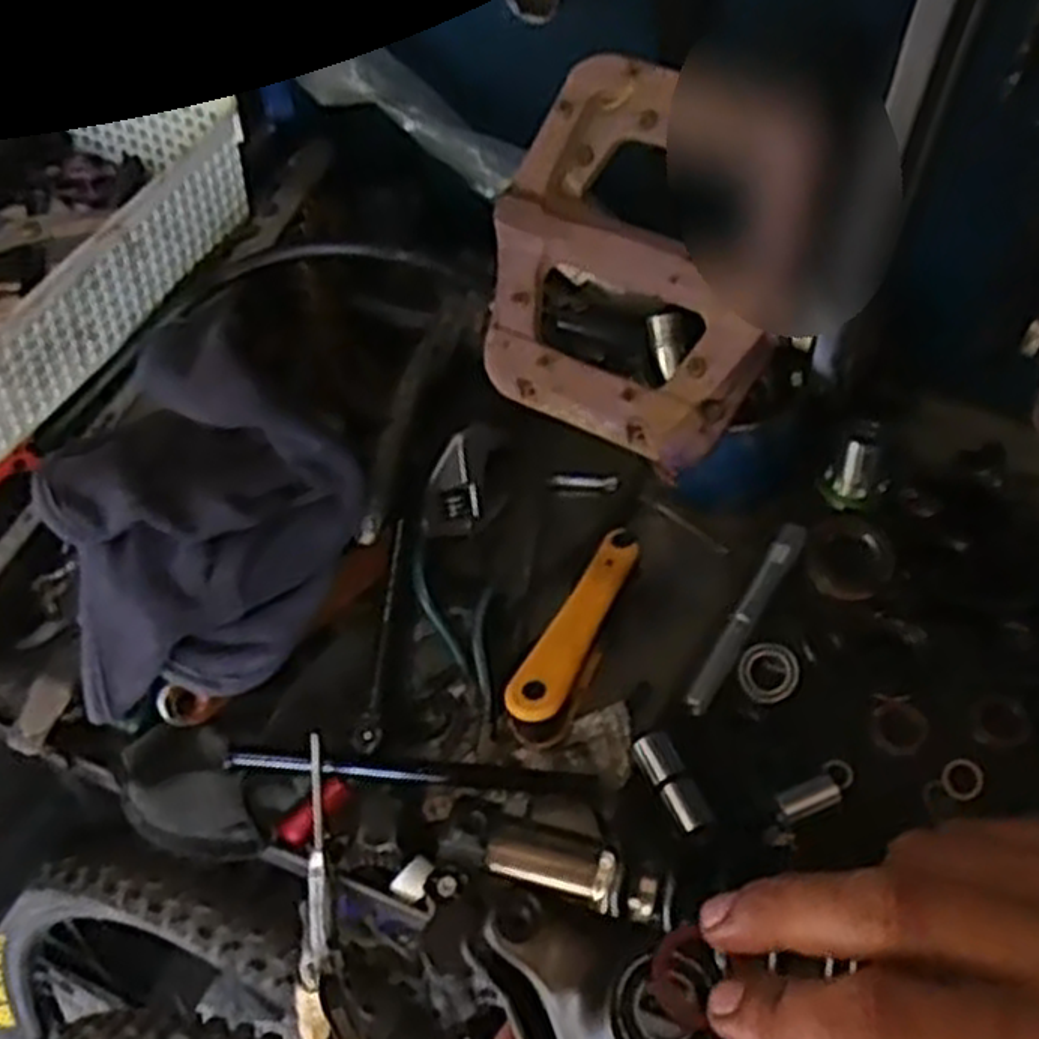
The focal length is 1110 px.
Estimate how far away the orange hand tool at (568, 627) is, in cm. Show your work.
Edges: (636, 539), (514, 723)
Actual span parallel to the image plane ≈ 11.9 cm
Span in the image = sqrt((636 - 514)^2 + (723 - 539)^2) = 221 px
Distance = focal length * actual span / span in the image = 1110 * 11.9 / 221 = 59.8 cm
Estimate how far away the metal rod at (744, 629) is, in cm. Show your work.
Edges: (799, 525), (691, 713)
Actual span parallel to the image plane ≈ 12.2 cm
Span in the image = sqrt((799 - 691)^2 + (713 - 525)^2) = 217 px
Distance = focal length * actual span / span in the image = 1110 * 12.2 / 217 = 62.4 cm
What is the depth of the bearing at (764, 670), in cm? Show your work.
Edges: (736, 673), (801, 673)
Actual span parallel to the image plane ≈ 3.6 cm
Span in the image = 801 - 736 = 65 px
Distance = focal length * actual span / span in the image = 1110 * 3.6 / 65 = 61.5 cm
